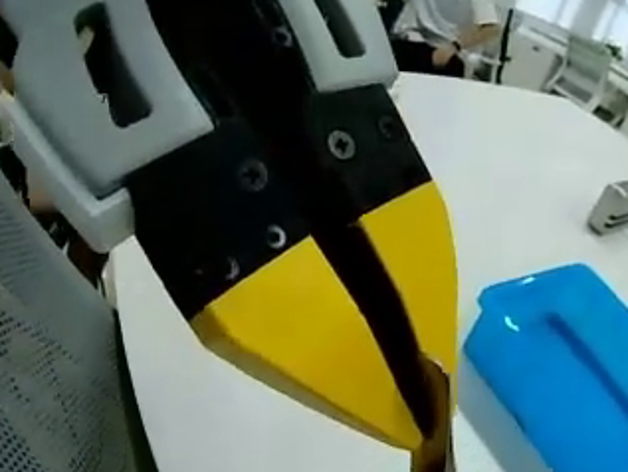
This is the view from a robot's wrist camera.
- For this image, determine the depth of pixel (x=619, y=227). In cm, please. A rough figure will do.
- Approximately 43 cm.
- How much farther from the camera is pixel (x=571, y=10) than pixel (x=359, y=399)? In cm, please. A rough figure will do.
- I'd say 418 cm.
- Where along the depth axis is pixel (x=181, y=377), counting from the camera? In cm, please. A rough figure will do.
- 23 cm or so.
